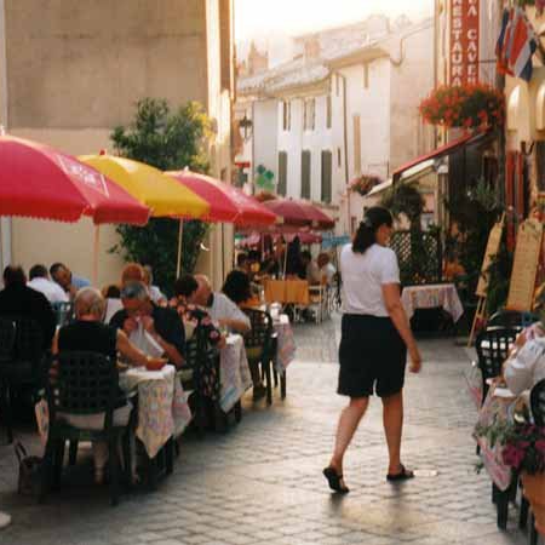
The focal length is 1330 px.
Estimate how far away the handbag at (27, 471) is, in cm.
921.1
